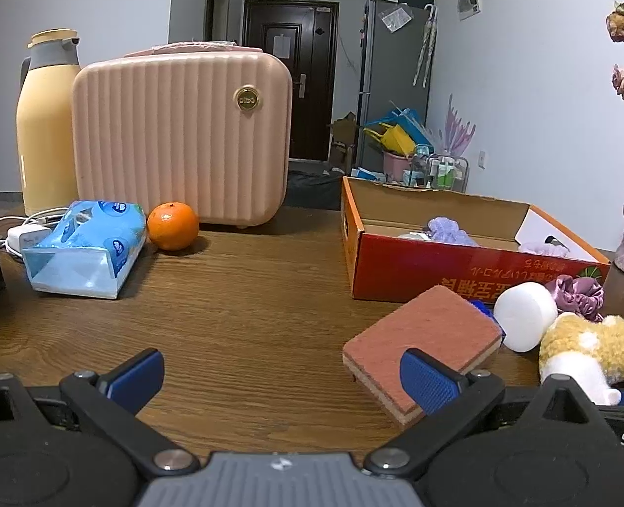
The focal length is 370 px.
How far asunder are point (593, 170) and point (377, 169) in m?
2.149

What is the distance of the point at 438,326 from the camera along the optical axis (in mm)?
249

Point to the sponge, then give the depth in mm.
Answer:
(424,336), 244 mm

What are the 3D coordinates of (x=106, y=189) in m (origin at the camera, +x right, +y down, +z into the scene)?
(-0.287, -0.092, 0.459)

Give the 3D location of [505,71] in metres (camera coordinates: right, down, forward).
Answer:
(0.953, -0.875, 1.463)

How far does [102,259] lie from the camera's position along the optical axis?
302mm

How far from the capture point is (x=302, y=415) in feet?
0.749

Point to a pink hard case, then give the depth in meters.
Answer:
(181, 138), 0.432 meters

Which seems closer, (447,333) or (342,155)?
(447,333)

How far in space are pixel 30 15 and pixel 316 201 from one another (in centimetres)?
309.9

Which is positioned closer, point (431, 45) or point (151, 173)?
point (151, 173)

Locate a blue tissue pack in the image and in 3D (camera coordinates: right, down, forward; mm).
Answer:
(87,247), at (-204, -6, 295)

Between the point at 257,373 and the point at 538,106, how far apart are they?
4.976ft

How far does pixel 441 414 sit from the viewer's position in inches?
3.05

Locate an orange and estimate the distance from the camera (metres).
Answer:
(172, 233), 0.405 metres

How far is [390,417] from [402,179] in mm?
2478

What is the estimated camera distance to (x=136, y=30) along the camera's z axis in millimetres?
2140

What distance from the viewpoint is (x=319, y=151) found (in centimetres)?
475.5

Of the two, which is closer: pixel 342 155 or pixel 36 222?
pixel 36 222

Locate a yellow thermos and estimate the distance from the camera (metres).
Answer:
(47, 118), 0.424 metres

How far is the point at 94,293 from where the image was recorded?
31.3 centimetres

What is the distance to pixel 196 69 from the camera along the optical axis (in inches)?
15.61
